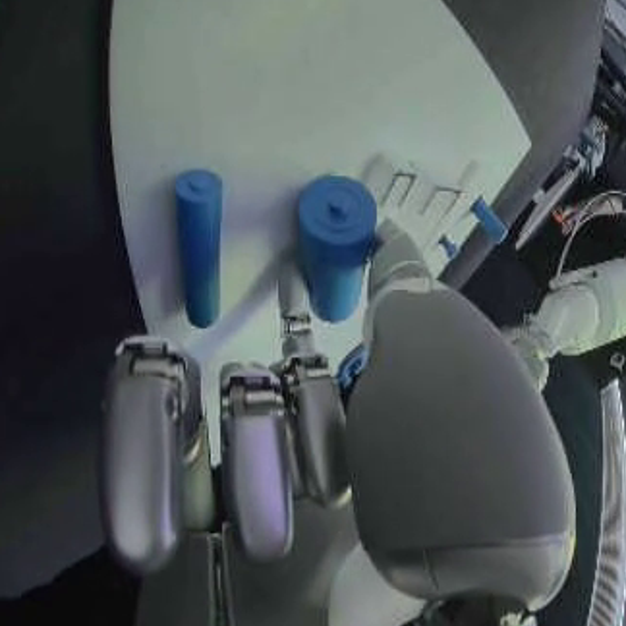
### Find which of the cylinder at [337, 240] and the thinner blue pin at [196, 240] lies farther from the camera.
That's the cylinder.

